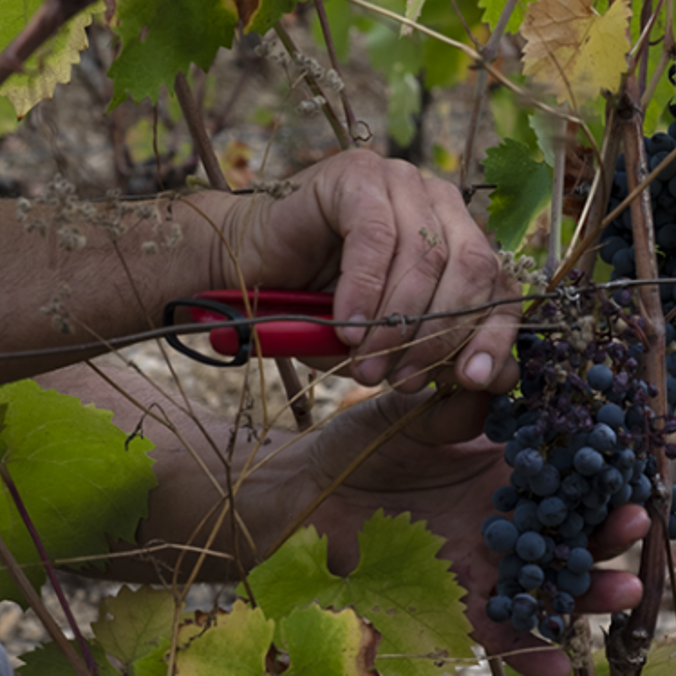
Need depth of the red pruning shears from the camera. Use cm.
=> approx. 64.2 centimeters
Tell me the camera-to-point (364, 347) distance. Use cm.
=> approx. 64.9 centimeters
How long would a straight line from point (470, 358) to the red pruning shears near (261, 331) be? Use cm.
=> approx. 9.4 centimeters
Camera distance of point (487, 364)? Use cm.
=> approx. 64.5 centimeters
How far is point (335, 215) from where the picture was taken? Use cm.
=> approx. 66.7 centimeters
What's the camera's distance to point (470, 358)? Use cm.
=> approx. 64.7 centimeters
